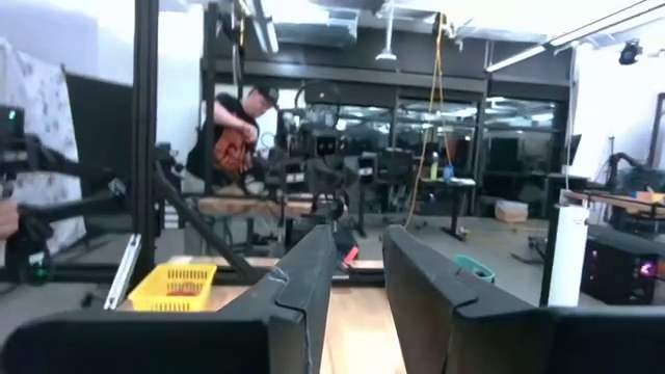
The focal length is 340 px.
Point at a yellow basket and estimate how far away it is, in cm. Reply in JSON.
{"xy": [171, 281], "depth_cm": 66.8}
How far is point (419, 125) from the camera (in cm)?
466.6
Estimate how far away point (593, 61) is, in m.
4.138
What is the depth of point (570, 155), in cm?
379.4
